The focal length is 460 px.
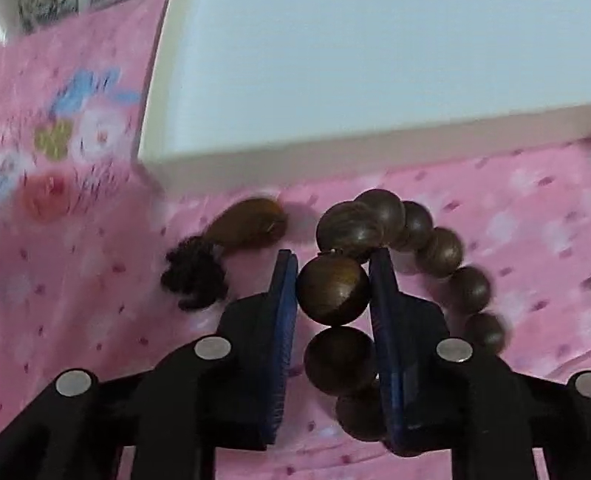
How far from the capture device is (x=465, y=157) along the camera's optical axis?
0.21 m

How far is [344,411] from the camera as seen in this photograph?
0.381ft

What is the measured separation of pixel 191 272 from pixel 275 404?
0.12 metres

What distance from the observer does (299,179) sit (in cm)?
21.3

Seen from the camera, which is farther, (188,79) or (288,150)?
(188,79)

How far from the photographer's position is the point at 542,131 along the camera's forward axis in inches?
7.58

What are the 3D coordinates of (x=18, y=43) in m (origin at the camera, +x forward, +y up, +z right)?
(0.316, 0.155, -0.245)

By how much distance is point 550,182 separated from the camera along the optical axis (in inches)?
7.74

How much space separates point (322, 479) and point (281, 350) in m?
0.10

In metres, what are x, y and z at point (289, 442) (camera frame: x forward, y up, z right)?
(0.163, -0.078, -0.004)

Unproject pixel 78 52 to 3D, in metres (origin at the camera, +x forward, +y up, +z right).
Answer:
(0.283, 0.127, -0.160)

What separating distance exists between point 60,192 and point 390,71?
19.6 cm

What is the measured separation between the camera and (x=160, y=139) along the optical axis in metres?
0.22

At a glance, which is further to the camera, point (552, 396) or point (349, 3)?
point (349, 3)

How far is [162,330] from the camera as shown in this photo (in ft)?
0.62

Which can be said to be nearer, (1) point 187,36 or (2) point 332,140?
(2) point 332,140

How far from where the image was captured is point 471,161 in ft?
0.68

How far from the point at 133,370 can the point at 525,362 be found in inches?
6.22

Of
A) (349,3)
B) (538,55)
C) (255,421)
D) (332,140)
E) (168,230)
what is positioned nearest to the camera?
(255,421)

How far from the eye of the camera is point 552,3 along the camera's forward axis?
0.835 feet

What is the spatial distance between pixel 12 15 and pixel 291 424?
472mm

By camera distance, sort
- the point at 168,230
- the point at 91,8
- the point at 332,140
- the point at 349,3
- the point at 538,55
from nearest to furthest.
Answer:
the point at 332,140 < the point at 168,230 < the point at 538,55 < the point at 349,3 < the point at 91,8

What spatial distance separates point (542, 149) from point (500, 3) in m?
0.13
